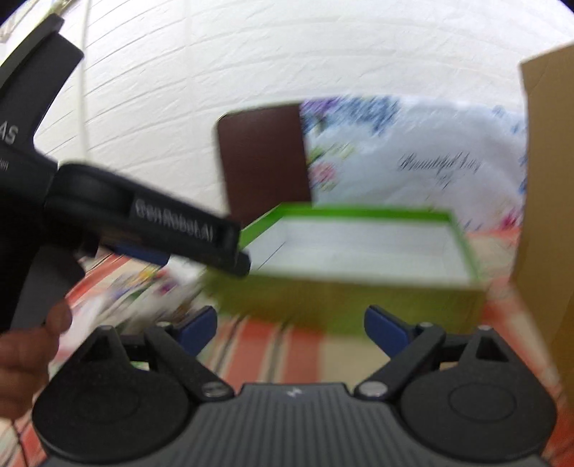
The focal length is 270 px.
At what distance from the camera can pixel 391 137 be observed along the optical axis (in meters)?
0.393

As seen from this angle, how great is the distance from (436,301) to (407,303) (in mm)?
23

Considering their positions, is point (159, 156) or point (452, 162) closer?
point (452, 162)

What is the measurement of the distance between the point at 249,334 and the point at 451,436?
0.776 ft

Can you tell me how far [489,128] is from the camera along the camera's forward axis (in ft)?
1.136

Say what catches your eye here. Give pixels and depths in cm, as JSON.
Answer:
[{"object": "box", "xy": [351, 298], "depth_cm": 20.3}]

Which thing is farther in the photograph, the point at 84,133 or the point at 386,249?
the point at 84,133

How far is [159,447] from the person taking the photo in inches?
1.34

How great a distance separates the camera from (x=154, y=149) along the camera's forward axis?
49.2 centimetres

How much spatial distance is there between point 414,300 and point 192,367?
0.543ft

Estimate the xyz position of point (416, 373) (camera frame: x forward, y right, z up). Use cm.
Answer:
(6.3, 3.4, -3.5)

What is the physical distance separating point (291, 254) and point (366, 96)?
0.299 m

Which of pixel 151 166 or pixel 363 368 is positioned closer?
pixel 363 368

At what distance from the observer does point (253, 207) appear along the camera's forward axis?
1.606 ft

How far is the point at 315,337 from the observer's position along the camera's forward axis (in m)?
0.240

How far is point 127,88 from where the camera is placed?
0.439 metres

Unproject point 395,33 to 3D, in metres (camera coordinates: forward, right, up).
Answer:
(0.334, 0.179, 0.381)

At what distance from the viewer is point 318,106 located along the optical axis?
1.309 feet
